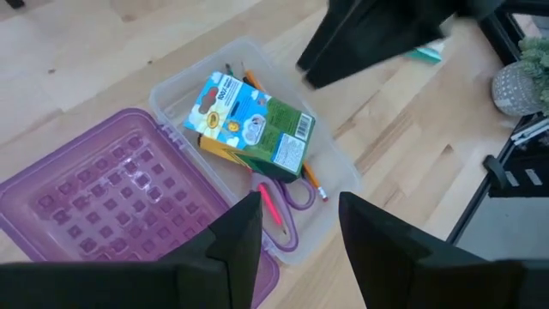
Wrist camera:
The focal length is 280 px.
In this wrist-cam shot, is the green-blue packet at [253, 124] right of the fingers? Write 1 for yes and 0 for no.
0

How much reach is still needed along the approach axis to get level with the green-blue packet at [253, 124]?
16cm

